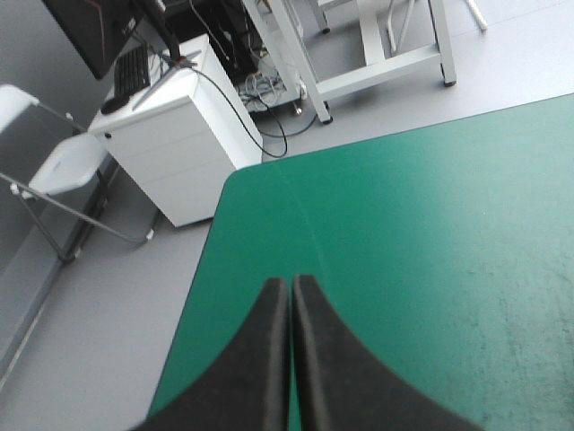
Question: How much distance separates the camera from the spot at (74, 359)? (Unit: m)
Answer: Somewhere near 1.61 m.

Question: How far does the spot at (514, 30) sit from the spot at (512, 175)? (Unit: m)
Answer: ~1.64 m

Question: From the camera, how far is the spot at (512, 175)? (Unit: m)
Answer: 0.49 m or so.

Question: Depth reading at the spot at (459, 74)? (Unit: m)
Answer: Roughly 1.77 m from the viewpoint.

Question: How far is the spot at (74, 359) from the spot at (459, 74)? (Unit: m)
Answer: About 1.81 m.

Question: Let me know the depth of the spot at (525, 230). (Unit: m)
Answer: Estimated at 0.44 m.

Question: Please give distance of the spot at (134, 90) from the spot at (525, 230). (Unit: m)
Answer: Roughly 1.41 m in a straight line.

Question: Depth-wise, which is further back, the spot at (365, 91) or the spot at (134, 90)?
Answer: The more distant is the spot at (365, 91).

